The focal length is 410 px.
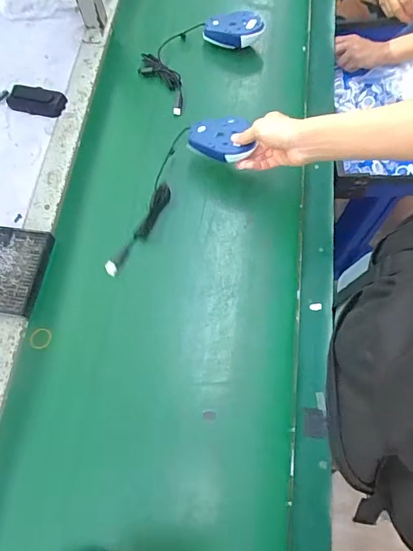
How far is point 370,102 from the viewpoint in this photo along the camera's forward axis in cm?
95.2

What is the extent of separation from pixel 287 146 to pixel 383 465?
37.7 cm

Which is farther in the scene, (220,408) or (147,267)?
(147,267)

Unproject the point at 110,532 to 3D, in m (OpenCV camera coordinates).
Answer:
(-0.117, 0.314, 0.523)

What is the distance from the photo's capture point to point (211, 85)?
76.5cm

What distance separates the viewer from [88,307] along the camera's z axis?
0.614 metres

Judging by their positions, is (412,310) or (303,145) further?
(303,145)

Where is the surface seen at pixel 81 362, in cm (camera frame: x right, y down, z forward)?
(-17.6, 12.2, 59.2)

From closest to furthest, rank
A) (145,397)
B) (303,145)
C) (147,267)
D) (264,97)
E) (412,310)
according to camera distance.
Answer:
(412,310) < (303,145) < (145,397) < (147,267) < (264,97)

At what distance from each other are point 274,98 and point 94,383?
0.617 meters

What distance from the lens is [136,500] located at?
537 millimetres

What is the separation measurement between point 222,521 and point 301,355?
232mm

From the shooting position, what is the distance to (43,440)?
1.842ft

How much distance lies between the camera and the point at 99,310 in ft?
2.009

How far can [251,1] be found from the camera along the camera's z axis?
81.6 centimetres

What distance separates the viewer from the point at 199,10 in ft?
3.276

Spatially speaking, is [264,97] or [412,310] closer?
[412,310]

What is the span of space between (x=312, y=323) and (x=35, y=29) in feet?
2.561

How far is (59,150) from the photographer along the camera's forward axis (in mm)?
726

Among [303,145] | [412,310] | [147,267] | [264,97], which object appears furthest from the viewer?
[264,97]

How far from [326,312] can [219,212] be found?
0.229 metres

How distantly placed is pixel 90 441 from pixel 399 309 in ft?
1.397

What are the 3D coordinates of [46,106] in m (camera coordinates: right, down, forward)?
(-0.290, -0.306, 0.742)
